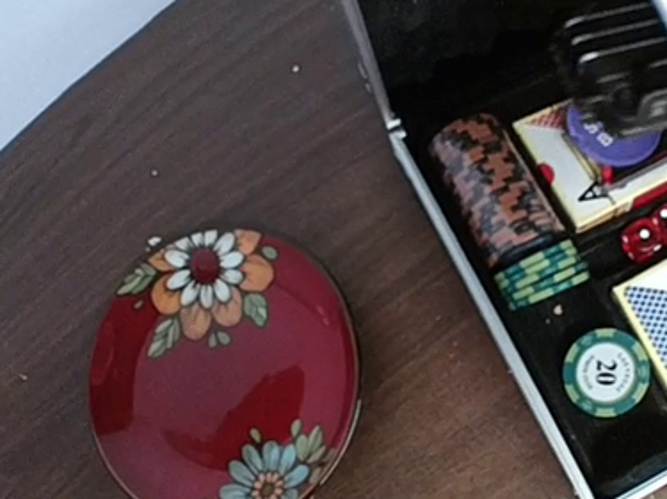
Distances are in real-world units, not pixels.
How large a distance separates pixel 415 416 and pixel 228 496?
0.101 metres

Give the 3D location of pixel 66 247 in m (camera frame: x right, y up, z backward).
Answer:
(-0.178, 0.001, -0.374)

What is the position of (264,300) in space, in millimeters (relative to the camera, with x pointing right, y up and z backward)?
(-36, -27, -310)

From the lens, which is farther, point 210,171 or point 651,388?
point 210,171

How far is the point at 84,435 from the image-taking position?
32.3cm

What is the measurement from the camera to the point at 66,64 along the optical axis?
0.420 metres

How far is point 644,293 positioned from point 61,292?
1.108ft

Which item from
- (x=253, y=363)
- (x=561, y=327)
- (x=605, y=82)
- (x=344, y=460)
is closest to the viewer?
(x=605, y=82)

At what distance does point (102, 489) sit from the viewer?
0.309 metres

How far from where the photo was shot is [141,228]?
14.18 inches

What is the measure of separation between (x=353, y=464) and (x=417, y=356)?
0.062 metres

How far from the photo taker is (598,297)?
0.820ft

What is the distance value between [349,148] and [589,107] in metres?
0.225

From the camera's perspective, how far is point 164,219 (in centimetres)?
35.7

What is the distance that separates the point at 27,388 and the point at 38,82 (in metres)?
0.228

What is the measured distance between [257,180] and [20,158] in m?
0.214

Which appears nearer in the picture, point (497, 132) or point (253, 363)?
point (497, 132)

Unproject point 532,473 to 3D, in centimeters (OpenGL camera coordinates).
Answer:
(8.9, -10.4, -25.1)

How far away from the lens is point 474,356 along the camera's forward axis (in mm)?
278

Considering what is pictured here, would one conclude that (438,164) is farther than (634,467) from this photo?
Yes

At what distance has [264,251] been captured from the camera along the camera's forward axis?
1.027ft

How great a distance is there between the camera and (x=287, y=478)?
10.70 inches

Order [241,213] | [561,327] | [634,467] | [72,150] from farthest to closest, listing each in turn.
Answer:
1. [72,150]
2. [241,213]
3. [561,327]
4. [634,467]
